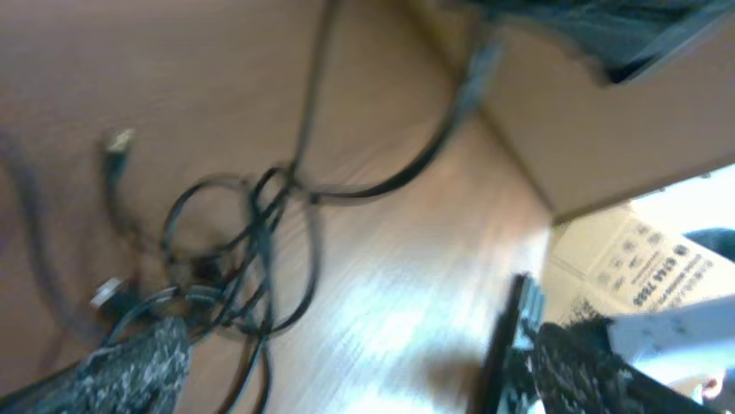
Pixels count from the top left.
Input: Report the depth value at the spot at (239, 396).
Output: approx. 296 mm
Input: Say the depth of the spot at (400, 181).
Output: approx. 546 mm
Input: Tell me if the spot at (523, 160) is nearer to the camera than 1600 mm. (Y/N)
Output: Y
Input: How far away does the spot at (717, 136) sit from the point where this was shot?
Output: approx. 666 mm
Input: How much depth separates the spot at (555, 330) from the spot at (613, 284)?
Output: approx. 1521 mm
